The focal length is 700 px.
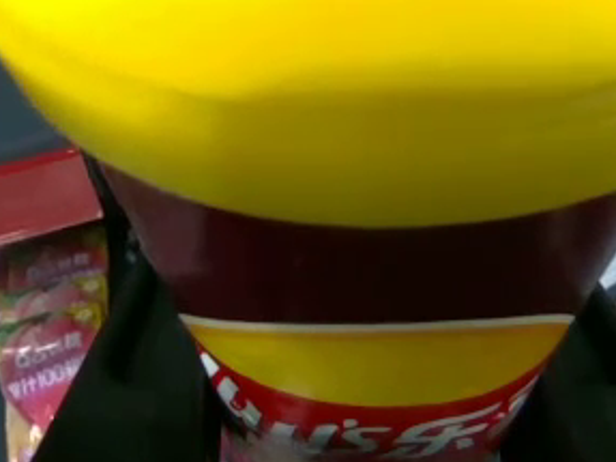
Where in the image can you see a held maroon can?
(391,16)

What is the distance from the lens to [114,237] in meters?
0.789

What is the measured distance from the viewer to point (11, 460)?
26.20 inches

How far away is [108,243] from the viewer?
787 millimetres

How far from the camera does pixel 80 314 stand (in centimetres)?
71.5

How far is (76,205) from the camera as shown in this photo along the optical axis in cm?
34.8

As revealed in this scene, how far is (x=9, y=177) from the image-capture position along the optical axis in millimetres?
332

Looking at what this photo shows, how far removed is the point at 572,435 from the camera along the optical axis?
7.4 centimetres

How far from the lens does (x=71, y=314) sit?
2.347 ft
